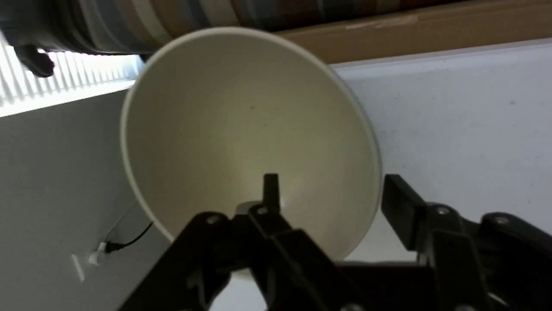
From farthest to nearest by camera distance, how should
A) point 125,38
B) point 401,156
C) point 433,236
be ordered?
point 125,38 → point 401,156 → point 433,236

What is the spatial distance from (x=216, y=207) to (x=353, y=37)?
0.533 ft

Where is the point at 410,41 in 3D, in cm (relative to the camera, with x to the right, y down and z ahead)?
(9.3, -8.1, 22.2)

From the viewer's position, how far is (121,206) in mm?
765

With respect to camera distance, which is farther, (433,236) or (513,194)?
(513,194)

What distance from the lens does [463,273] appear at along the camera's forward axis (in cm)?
8.2

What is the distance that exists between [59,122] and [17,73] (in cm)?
11.3

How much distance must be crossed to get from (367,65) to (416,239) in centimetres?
12.2

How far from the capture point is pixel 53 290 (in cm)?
63.4

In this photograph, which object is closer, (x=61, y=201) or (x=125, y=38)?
(x=125, y=38)

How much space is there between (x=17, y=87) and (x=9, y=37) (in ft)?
0.302

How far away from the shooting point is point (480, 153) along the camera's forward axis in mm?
203

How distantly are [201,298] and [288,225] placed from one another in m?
0.037

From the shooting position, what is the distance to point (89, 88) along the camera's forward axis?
0.753 m

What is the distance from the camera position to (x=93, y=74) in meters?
0.770

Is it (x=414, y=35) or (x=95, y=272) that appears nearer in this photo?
(x=414, y=35)

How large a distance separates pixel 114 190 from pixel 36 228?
17.1 cm

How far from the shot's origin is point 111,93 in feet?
2.458

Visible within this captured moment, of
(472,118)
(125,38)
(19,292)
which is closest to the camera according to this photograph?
(472,118)

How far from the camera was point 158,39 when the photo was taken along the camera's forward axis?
0.305 meters

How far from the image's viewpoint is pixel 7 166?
1.835ft

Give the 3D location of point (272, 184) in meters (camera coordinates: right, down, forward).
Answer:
(-0.003, 0.013, 0.150)

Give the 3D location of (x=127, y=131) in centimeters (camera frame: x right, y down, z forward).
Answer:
(-9.4, -1.6, 19.8)
